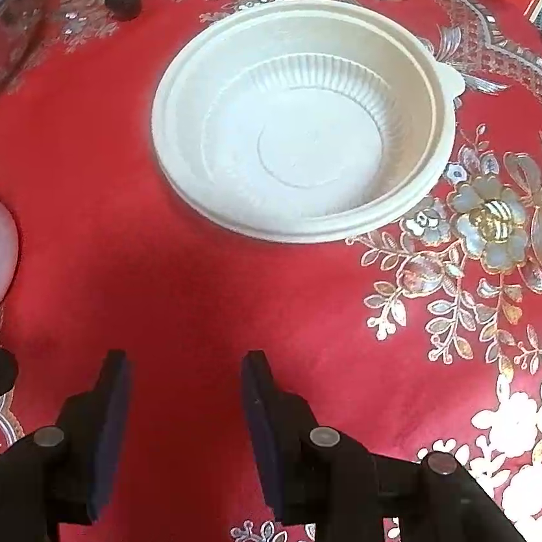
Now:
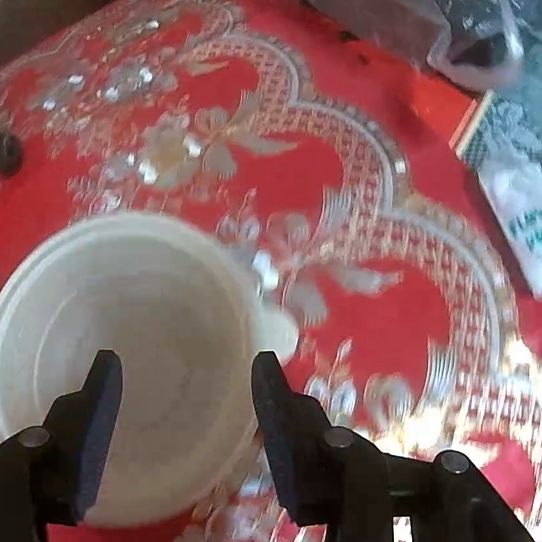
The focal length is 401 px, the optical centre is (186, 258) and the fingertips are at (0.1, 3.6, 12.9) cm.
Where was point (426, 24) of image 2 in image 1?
out of view
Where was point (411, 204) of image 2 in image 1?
[505, 44]
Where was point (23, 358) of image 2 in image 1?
[195, 132]
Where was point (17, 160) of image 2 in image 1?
[138, 5]
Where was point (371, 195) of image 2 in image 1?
[474, 34]
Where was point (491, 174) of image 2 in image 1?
out of view
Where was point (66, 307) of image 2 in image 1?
[229, 90]
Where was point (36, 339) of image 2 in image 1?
[201, 117]
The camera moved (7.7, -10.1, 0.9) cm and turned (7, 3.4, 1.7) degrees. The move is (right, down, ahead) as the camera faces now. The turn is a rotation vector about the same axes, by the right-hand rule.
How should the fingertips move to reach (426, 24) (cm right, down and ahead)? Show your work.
In image 1: out of view, so can't triangulate
Estimated depth ≈ 19.5 cm
Right of the camera ≈ 15.8 cm
Down from the camera ≈ -15.4 cm
Offset = (right, down, depth) - fingertips = (15.8, -15.4, 19.5) - (0.1, 3.6, 12.9) = (15.7, -19.0, 6.6) cm
Would the fingertips close on that exact spot? no
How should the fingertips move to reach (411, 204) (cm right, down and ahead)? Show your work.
In image 1: (505, 44)
Lens distortion: too large to triangulate
Estimated depth ≈ 20.2 cm
Right of the camera ≈ 12.8 cm
Down from the camera ≈ -3.1 cm
Offset = (right, down, depth) - fingertips = (12.8, -3.1, 20.2) - (0.1, 3.6, 12.9) = (12.7, -6.7, 7.3) cm
Would the fingertips close on that exact spot? no
